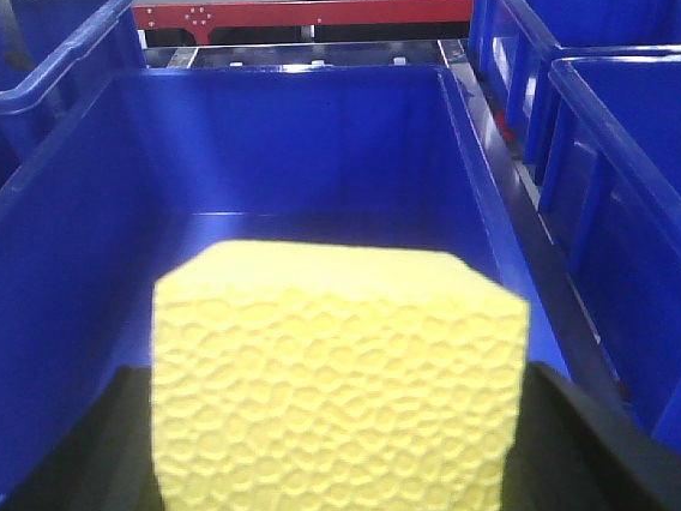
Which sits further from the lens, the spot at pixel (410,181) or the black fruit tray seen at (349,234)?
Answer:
no black fruit tray in view
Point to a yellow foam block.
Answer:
(337,395)
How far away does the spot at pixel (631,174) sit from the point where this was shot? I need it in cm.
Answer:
43.4cm
